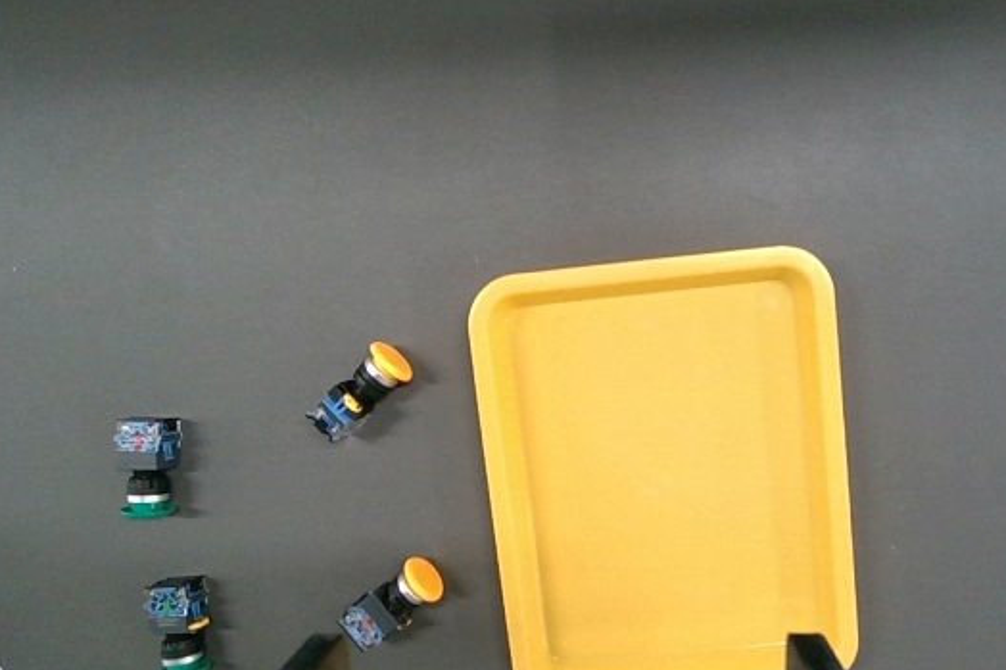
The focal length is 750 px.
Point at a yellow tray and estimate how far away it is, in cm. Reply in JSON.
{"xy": [665, 475], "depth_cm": 57.7}
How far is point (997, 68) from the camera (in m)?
0.536
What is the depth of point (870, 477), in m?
0.570
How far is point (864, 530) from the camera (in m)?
0.574
